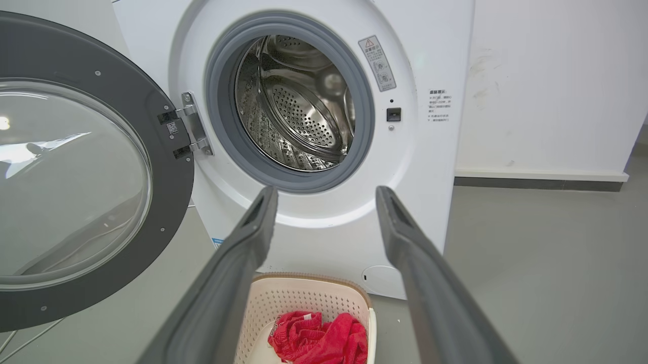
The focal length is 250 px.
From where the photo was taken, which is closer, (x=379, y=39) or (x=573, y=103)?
(x=379, y=39)

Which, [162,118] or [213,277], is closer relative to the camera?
[213,277]

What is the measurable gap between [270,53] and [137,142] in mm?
522

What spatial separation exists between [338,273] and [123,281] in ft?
1.503

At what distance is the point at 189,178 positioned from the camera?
54.7cm

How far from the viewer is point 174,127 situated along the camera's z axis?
0.509 m

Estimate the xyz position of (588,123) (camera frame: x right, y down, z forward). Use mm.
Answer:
(890, -189, 798)

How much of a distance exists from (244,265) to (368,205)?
0.448m

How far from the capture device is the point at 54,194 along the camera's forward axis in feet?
1.229

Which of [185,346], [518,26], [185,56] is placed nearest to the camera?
[185,346]

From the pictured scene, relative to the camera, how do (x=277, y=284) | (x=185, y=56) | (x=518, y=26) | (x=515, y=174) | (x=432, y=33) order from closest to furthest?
(x=432, y=33)
(x=185, y=56)
(x=277, y=284)
(x=518, y=26)
(x=515, y=174)

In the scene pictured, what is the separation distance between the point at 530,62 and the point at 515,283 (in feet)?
2.211

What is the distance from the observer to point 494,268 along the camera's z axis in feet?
2.251

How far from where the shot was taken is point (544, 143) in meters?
0.866

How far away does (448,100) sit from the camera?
36.1 cm

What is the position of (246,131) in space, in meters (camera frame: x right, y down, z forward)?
(-0.184, -0.120, 0.615)

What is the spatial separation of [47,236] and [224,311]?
0.508 metres

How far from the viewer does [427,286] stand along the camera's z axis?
0.232ft

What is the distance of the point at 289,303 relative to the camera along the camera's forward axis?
612mm

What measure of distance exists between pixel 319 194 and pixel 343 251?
5.99 inches

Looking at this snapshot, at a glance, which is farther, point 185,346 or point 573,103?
point 573,103

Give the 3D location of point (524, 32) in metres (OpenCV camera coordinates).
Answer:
(0.619, -0.451, 0.737)

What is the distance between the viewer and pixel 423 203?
46.0cm
